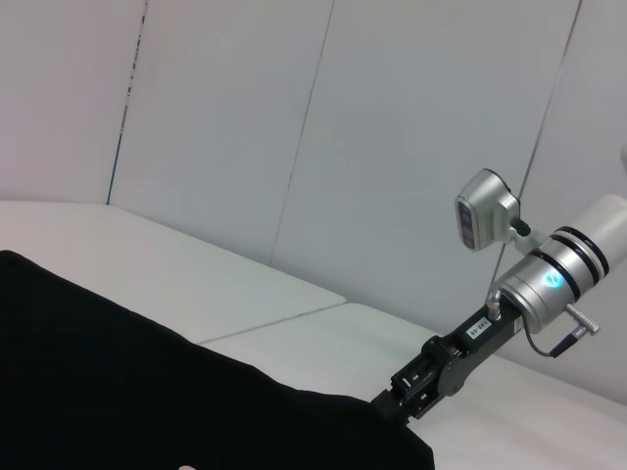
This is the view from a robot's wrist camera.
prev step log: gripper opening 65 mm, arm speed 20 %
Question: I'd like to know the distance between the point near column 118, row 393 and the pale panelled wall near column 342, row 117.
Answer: It's about 0.585 metres.

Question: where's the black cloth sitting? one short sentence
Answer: The black cloth is on the white surface.

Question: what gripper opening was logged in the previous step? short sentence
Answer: The gripper opening was logged as 65 mm.

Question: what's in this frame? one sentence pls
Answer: A silver robot arm with a black gripper reaches down to a piece of black fabric on a white surface, with pale panels behind.

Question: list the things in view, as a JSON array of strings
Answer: ["robot arm", "black gripper", "silver camera-like unit", "cable", "black fabric", "white surface", "pale wall panels"]

